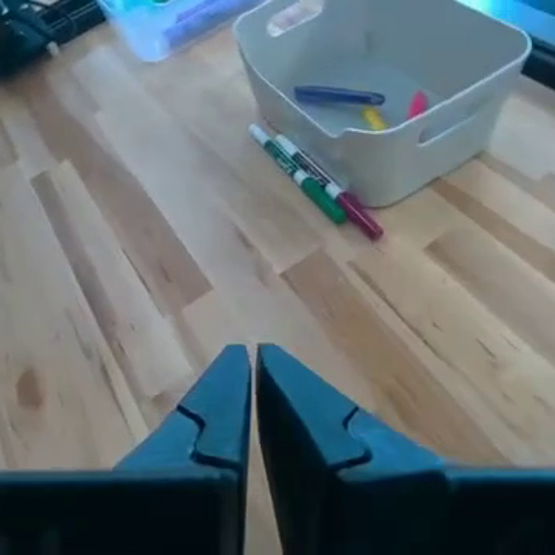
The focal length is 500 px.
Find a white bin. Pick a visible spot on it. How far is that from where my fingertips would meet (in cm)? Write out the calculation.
Where the fingertips would meet: pixel (257, 363), depth ≈ 10.9 cm
White bin: pixel (395, 48), depth ≈ 44.6 cm
Forward = object depth − fingertip depth = 44.6 − 10.9 = 33.7 cm
Right of the fingertips ≈ 15.6 cm
Down from the fingertips ≈ -22.3 cm
Total distance = √(forward² + right² + down²) = √(33.7² + 15.6² + (-22.3)²) = 43.3 cm
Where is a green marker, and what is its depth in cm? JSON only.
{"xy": [310, 185], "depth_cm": 39.3}
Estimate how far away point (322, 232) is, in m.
0.378
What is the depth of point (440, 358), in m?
0.304
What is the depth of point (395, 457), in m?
0.061
